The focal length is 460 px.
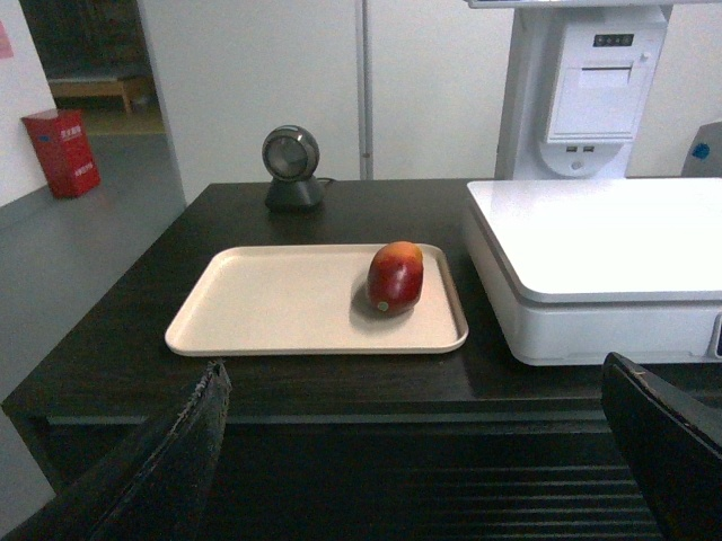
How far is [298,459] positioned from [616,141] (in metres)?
0.57

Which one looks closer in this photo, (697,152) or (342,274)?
(342,274)

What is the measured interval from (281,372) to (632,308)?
0.999ft

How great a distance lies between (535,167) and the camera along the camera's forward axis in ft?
2.18

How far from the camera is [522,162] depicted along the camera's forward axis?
0.67 metres

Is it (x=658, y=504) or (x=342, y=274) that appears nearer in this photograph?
(x=658, y=504)

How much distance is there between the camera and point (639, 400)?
0.281ft

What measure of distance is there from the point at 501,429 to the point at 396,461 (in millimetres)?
92

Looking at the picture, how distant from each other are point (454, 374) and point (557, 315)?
103 mm

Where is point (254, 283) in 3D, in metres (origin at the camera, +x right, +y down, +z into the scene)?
(-0.143, 0.005, 0.551)

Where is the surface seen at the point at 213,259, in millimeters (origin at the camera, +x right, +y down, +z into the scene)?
(-203, -26, 581)

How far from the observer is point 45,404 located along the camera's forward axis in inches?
15.21

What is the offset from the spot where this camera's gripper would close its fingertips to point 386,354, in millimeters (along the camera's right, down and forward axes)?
(5, 49, 332)

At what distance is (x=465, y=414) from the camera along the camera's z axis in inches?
14.89

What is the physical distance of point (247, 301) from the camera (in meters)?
0.52

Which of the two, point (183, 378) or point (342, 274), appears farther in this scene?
point (342, 274)

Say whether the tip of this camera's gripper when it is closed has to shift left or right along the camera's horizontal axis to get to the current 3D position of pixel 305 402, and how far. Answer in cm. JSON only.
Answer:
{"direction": "left", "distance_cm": 6.6}

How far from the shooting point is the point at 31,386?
405mm

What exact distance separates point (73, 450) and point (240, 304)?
20.4 cm

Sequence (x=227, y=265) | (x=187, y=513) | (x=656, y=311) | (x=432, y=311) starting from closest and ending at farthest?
(x=187, y=513) < (x=656, y=311) < (x=432, y=311) < (x=227, y=265)

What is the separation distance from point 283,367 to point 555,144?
481 mm

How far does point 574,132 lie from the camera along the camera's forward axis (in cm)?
60.4

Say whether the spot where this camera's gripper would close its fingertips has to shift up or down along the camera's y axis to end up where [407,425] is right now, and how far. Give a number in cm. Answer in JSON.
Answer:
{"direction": "down", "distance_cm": 9.9}

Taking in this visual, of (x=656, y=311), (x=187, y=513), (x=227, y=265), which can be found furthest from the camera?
(x=227, y=265)

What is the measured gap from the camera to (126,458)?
71 millimetres

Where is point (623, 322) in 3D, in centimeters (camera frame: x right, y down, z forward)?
(20.6, 3.6, 37.1)

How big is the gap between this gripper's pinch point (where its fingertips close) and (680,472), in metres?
0.05
